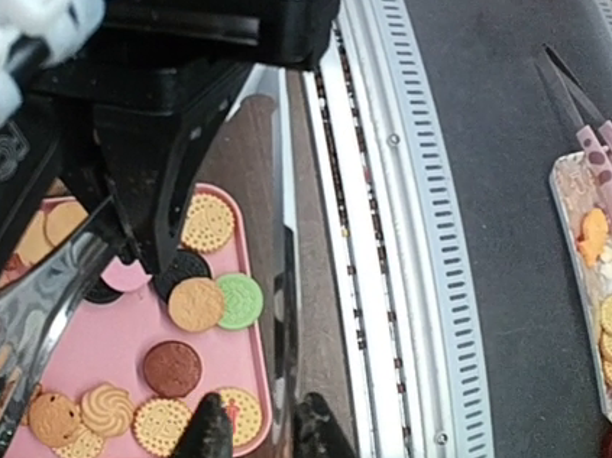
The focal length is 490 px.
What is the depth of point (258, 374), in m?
0.355
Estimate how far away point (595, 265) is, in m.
0.403
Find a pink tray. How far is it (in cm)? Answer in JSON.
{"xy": [107, 338], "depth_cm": 35.1}
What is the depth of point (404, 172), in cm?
42.8
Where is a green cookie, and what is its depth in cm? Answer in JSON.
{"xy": [242, 292], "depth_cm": 36.1}
